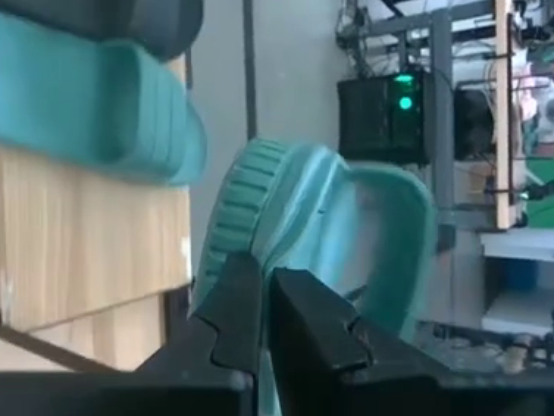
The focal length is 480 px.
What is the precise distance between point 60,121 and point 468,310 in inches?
224.48

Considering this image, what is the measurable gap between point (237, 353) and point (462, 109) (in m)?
3.326

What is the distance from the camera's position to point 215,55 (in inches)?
75.69

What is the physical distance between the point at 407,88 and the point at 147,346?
256.4 centimetres

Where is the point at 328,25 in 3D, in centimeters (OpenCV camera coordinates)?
(28.9, -104.7, 276.3)

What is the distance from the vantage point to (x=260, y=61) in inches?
86.40

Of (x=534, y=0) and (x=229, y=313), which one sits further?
(x=534, y=0)

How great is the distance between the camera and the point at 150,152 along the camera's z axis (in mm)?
360

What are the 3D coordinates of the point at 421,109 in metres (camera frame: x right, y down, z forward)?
(0.788, -0.549, 2.754)

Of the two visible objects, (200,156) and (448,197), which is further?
(448,197)

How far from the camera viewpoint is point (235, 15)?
6.667 ft

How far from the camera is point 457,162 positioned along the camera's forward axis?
10.021 feet

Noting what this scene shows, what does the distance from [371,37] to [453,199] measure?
1108 mm

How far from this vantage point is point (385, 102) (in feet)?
9.234

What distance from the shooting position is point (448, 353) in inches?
128.49

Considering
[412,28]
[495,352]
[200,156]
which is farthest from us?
[495,352]

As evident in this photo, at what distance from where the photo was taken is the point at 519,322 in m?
5.790

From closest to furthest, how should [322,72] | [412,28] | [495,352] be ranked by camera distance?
[322,72]
[412,28]
[495,352]

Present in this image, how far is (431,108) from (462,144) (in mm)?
526

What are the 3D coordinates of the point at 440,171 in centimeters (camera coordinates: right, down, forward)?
(92.3, -21.4, 287.4)

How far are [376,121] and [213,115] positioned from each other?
1234mm

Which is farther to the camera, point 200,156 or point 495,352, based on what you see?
point 495,352

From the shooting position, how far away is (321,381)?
68mm
